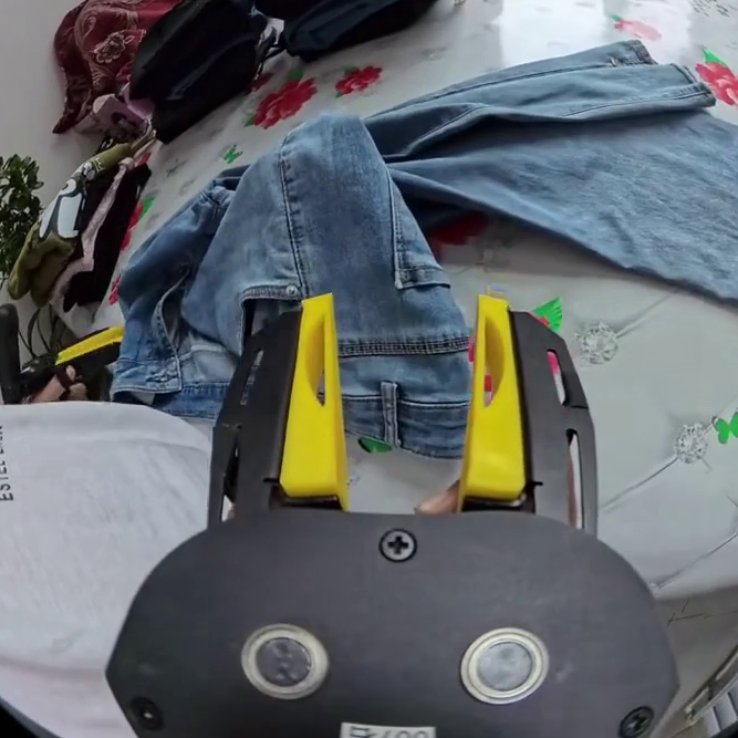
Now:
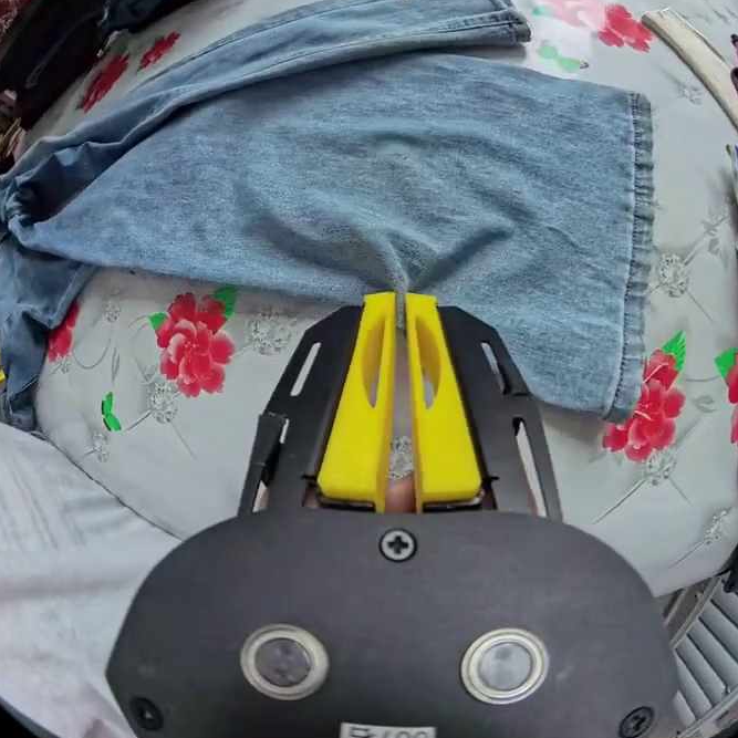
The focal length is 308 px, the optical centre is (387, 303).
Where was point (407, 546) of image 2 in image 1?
on the gripper
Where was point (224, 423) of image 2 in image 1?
hidden
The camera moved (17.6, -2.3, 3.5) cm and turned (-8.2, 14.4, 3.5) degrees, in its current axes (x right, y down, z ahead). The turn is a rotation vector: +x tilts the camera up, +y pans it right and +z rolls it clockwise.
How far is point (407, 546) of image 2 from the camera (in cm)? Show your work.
Same point in image 1: it moves with the camera, so can't triangulate
Depth by eye ≈ 4.5 cm
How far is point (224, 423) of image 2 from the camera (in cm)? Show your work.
Same point in image 1: hidden, so can't triangulate
Depth by eye ≈ 19.1 cm
